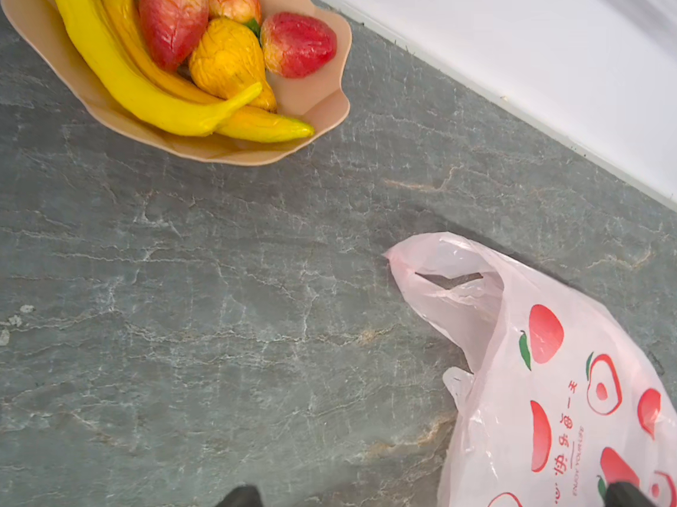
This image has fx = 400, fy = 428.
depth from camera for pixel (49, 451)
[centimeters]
31.1 cm

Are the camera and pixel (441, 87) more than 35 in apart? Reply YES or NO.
NO

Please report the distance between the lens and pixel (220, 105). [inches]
13.9 in

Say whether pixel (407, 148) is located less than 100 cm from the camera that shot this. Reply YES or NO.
YES

